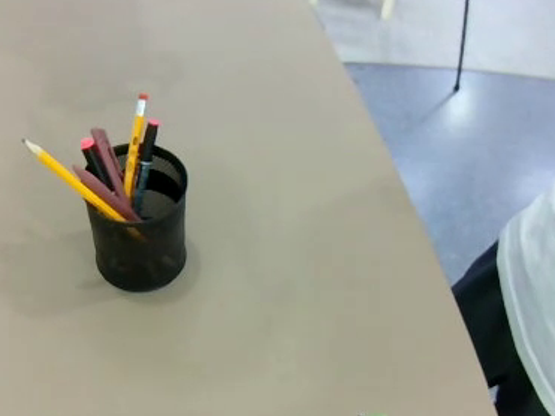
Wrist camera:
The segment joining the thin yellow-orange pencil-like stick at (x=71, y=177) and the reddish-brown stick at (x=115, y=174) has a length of 36 mm.
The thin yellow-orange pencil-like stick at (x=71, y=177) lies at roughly 370 mm from the camera.
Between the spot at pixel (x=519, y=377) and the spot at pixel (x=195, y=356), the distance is 461 mm.
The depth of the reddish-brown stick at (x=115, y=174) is 395 mm.
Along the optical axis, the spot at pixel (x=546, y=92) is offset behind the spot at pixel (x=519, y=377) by 1987 mm.
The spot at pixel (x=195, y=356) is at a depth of 424 mm.
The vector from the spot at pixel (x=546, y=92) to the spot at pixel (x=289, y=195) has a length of 2607 mm.
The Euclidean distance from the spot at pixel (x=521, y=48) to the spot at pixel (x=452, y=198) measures 1471 mm.
